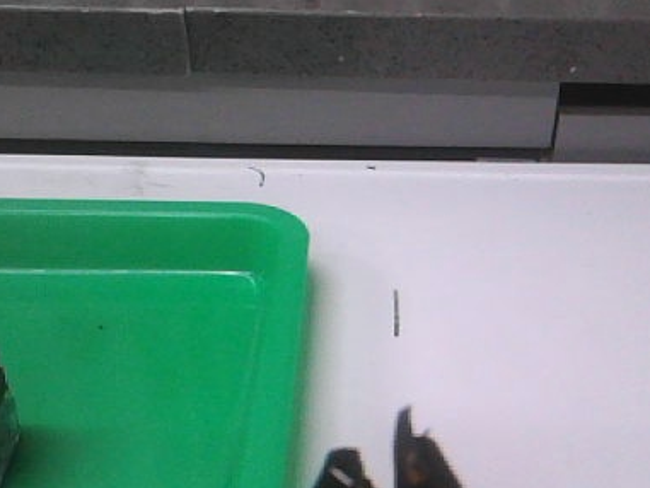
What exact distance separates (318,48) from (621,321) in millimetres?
236

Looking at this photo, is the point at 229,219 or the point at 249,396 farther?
the point at 229,219

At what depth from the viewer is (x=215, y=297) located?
411 millimetres

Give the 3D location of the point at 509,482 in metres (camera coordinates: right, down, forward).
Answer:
(0.069, 0.089, 0.309)

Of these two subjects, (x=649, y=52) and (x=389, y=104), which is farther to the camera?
(x=389, y=104)

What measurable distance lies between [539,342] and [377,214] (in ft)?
0.455

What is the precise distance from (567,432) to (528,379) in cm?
3.4

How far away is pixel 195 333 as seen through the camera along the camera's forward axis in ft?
1.269

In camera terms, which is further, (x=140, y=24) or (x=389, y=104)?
(x=389, y=104)

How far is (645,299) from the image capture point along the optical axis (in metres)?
0.405

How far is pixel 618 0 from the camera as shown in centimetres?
51.0

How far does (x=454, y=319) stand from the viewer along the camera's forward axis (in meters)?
0.394

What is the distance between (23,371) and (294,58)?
0.794 feet

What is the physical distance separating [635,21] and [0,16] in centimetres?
36.3

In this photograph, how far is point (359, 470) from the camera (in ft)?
0.333

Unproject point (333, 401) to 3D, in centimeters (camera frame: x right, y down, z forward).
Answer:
(0.4, 6.6, 34.7)

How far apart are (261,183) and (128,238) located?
0.378 ft

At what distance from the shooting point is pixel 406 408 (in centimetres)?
34.4

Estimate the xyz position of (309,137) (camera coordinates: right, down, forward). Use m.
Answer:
(-0.010, -0.069, 0.548)

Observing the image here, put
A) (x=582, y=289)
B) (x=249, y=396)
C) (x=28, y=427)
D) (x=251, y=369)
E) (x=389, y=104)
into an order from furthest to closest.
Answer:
(x=389, y=104) > (x=582, y=289) > (x=251, y=369) > (x=28, y=427) > (x=249, y=396)

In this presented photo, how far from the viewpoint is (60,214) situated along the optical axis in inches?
16.63

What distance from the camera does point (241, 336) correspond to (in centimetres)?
38.4

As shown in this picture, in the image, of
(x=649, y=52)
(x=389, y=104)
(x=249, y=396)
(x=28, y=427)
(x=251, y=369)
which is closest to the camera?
(x=249, y=396)
